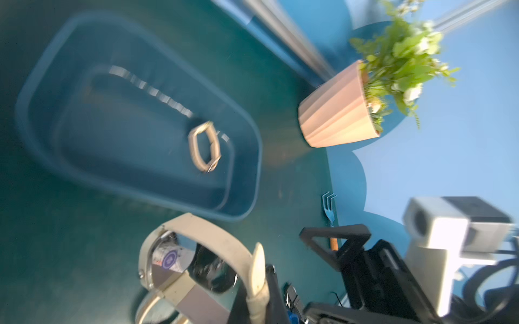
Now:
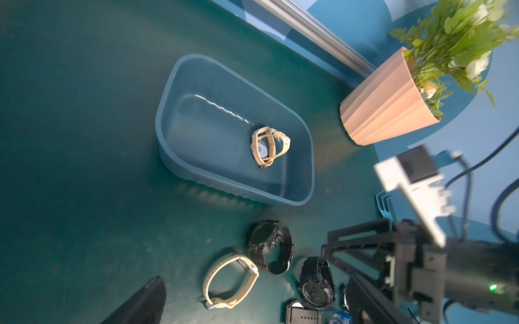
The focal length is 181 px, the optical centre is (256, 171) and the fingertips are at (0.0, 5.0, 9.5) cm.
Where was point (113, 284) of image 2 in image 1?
out of view
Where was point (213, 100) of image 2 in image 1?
[143, 80]
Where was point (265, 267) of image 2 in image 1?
[210, 289]
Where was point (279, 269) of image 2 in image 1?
[226, 285]
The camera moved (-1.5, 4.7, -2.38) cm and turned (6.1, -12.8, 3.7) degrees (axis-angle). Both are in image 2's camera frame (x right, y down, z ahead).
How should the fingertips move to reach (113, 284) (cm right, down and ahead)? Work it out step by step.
In image 1: out of view, so can't triangulate
Depth by eye ≈ 18.4 cm
Right of the camera ≈ -14.6 cm
Down from the camera ≈ 10.7 cm
Offset = (right, down, depth) - fingertips = (-14.6, 10.7, 18.4) - (0.0, 5.0, 9.5) = (-14.6, 5.7, 8.9) cm
Between the fingers? no
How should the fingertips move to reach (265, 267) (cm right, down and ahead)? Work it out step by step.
In image 1: (210, 289)
Lens distortion: small
Corrected for the turn = (210, 289) rotated by (-6.1, 12.8, -3.7) degrees = (258, 316)
Shift in y = 316 - 267 = 49 px
Pixels from centre = 316 - 171 = 145 px
Depth = (focal length × move down - pixels from centre × move ahead) / shift = (181 × 4.7 - 145 × (-2.38)) / 49 = (850.7 - (-345.1)) / 49 = 1195.8 / 49 = 24.4 cm
Right of the camera ≈ 1.2 cm
Down from the camera ≈ 12.1 cm
Offset = (right, down, depth) - fingertips = (1.2, 12.1, 24.4) - (0.0, 5.0, 9.5) = (1.2, 7.1, 14.9) cm
Between the fingers? no
